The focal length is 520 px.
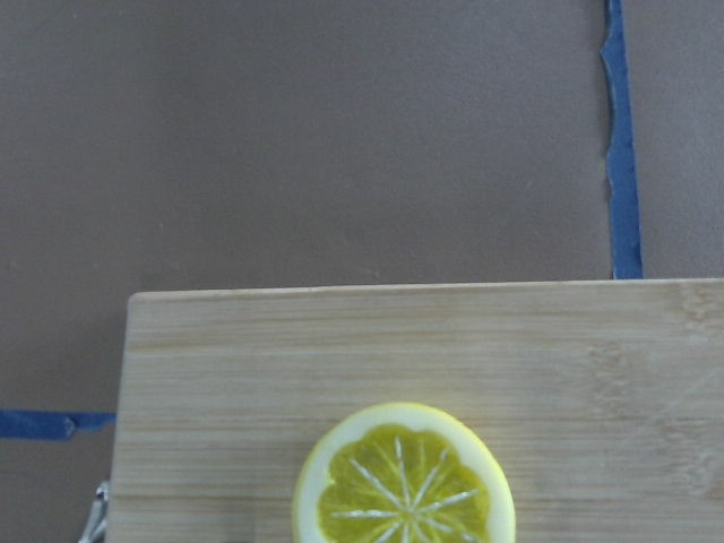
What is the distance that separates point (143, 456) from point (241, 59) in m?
0.155

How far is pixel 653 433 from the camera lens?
153 millimetres

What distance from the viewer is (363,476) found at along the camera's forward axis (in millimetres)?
141

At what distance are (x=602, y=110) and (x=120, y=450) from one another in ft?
0.675

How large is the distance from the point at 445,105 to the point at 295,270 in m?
0.086

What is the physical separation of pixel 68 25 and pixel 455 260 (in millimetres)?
195

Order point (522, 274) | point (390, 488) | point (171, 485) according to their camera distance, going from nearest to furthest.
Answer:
point (390, 488)
point (171, 485)
point (522, 274)

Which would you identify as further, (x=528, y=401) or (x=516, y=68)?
(x=516, y=68)

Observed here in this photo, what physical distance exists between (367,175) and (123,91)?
109mm

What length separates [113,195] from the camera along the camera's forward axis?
0.207 metres

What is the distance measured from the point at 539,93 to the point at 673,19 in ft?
0.196

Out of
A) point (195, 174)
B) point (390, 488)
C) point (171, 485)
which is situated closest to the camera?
point (390, 488)

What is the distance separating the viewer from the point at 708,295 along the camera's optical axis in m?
0.160

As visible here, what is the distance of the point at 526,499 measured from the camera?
152mm

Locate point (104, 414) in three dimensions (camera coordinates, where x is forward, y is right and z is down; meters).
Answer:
(0.189, -0.094, 0.052)

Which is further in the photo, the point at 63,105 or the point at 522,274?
the point at 63,105

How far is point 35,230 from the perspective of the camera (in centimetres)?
20.7

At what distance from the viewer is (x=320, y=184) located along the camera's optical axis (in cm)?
20.0

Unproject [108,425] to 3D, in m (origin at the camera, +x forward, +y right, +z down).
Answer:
(0.188, -0.092, 0.056)

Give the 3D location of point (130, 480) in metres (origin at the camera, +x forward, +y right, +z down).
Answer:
(0.164, -0.073, 0.066)

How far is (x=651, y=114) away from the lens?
0.633ft

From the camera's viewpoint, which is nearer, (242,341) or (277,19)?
(242,341)

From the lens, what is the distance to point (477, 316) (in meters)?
0.165
